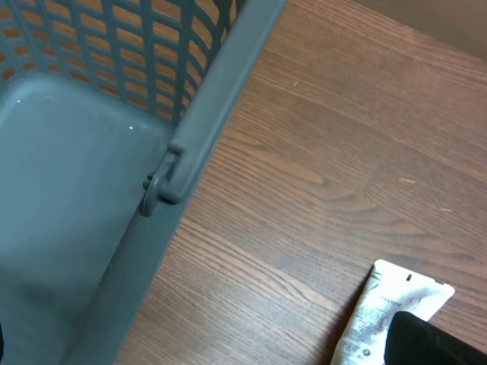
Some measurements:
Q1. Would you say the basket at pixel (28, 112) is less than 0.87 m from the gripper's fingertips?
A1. Yes

